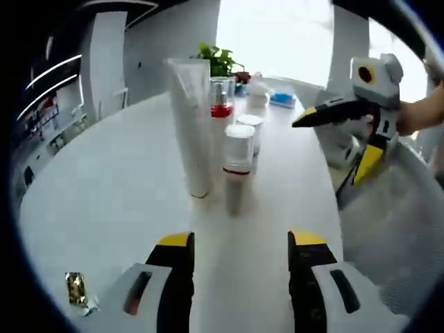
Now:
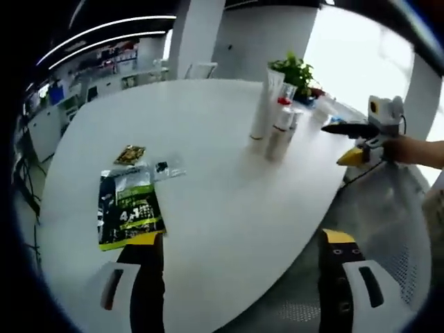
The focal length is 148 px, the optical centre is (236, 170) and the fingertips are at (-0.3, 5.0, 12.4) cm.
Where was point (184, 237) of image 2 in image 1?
out of view
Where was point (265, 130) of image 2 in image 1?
[209, 175]
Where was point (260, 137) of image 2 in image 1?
[204, 191]
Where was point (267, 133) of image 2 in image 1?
[214, 179]
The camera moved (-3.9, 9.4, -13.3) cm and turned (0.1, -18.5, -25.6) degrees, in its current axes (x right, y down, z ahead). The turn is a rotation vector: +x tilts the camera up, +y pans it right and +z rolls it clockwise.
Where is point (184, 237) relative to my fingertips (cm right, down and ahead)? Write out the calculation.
Match in image 1: out of view, so can't triangulate
Depth ≈ 17.3 cm
Right of the camera ≈ -6.9 cm
Down from the camera ≈ 8.9 cm
Offset = (right, down, depth) − fingertips = (-6.9, 8.9, 17.3) − (-0.3, 5.0, 12.4) = (-6.6, 3.9, 4.9) cm
Would the fingertips close on that exact spot? no
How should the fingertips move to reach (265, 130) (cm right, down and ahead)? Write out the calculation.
Match in image 1: (209, 175)
Lens distortion: small
Corrected for the turn = (209, 175) rotated by (-0.1, 18.5, 25.6) degrees = (256, 174)
Shift in y = 174 − 130 = 44 px
Pixels from centre = 174 − 170 = 4 px
Depth = (focal length × move down − pixels from centre × move ahead) / shift = (148 × 9.4 − 4 × (-13.3)) / 44 = (1391.2 − (-53.2)) / 44 = 1444.4 / 44 = 32.8 cm
Right of the camera ≈ 6.7 cm
Down from the camera ≈ -9.4 cm
Offset = (right, down, depth) − fingertips = (6.7, -9.4, 32.8) − (-0.3, 5.0, 12.4) = (7.0, -14.4, 20.4) cm
Would the fingertips close on that exact spot? no
